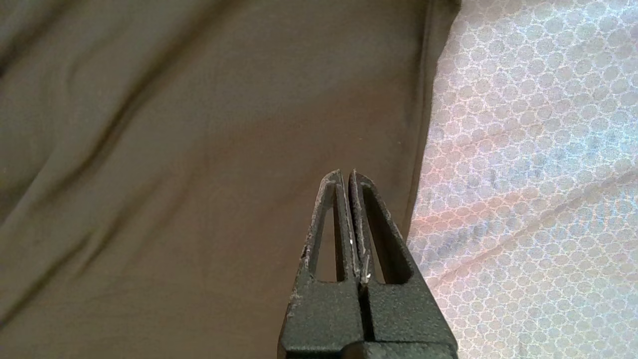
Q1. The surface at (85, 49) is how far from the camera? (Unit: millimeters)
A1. about 171 mm

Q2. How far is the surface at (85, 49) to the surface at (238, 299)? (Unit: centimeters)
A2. about 16.6 cm

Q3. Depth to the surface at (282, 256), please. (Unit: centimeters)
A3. about 18.9 cm

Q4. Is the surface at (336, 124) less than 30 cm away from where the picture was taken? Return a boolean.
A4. true

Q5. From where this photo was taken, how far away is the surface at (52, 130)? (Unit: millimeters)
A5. about 187 mm

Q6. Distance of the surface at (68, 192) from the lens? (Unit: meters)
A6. about 0.193 m

